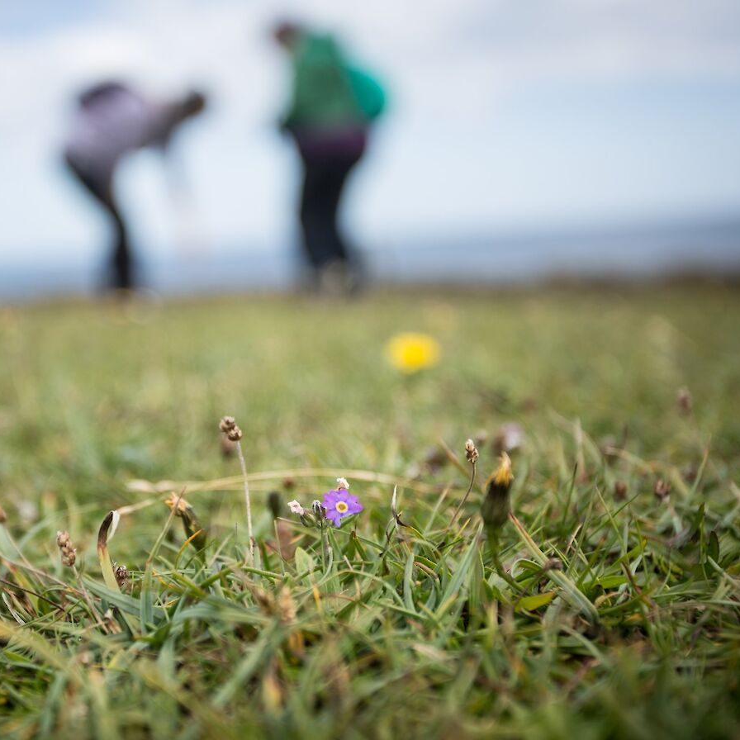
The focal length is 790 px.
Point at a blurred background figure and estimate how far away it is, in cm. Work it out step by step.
Location: (326, 145)
Edges: (320, 32), (334, 290)
Apparent size = √((334 - 320)² + (290 - 32)²) = 258 px
Physical size ≈ 150.0 cm
Depth = focal length · physical size / apparent size = 790 · 150.0 / 258 = 459.3 cm
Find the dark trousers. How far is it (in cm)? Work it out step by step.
Location: (324, 206)
Edges: (316, 278), (328, 151)
Apparent size = √((328 - 316)² + (278 - 151)²) = 128 px
Physical size ≈ 77.2 cm
Depth = focal length · physical size / apparent size = 790 · 77.2 / 128 = 476.5 cm
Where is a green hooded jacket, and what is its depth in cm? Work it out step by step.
Location: (330, 87)
Edges: (293, 49), (366, 125)
Apparent size = √((366 - 293)² + (125 - 49)²) = 105 px
Physical size ≈ 60.2 cm
Depth = focal length · physical size / apparent size = 790 · 60.2 / 105 = 452.9 cm
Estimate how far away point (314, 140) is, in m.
4.591
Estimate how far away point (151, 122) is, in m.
5.205
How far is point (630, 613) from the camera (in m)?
1.301
